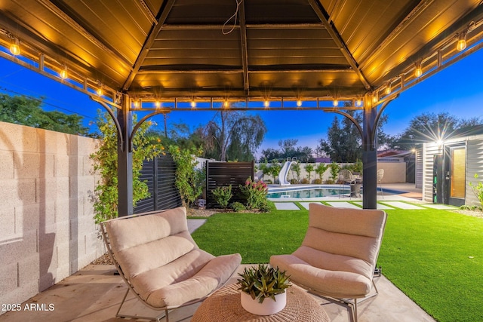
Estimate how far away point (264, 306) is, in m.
1.53
